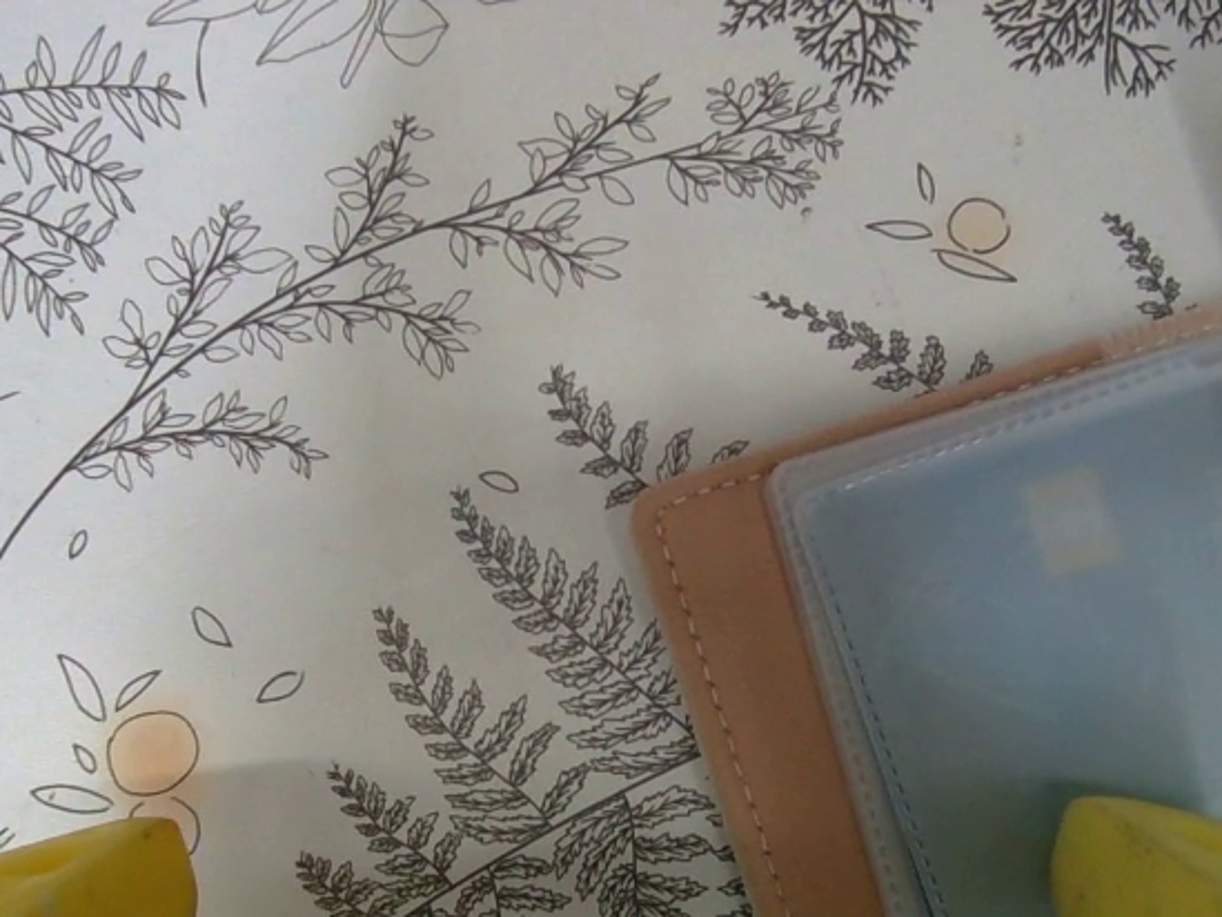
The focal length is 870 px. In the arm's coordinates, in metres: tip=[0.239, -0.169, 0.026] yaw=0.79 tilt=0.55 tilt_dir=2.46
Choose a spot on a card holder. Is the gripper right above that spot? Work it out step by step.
Card holder: at (826, 851)
Where the gripper would land: (626, 823)
Offset right in the picture: about 0.023 m
Offset up in the picture: about -0.002 m
Picture right, in the arm's axes = (cos(yaw), sin(yaw)) = (cos(0.79), sin(0.79)) = (0.704, 0.710)
Picture up, in the arm's axes = (-sin(yaw), cos(yaw)) = (-0.710, 0.704)
Move = offset right * picture right + offset up * picture up = 0.023 * (0.704, 0.710) + (-0.002) * (-0.710, 0.704) = (0.018, 0.015) m
New position = tip + move = (0.239, -0.169) + (0.018, 0.015) = (0.257, -0.154) m
Distance to move = sqrt(0.018^2 + 0.015^2) = 0.023 m
Lined up (within 0.02 m)? 0.023 >= 0.02, so no
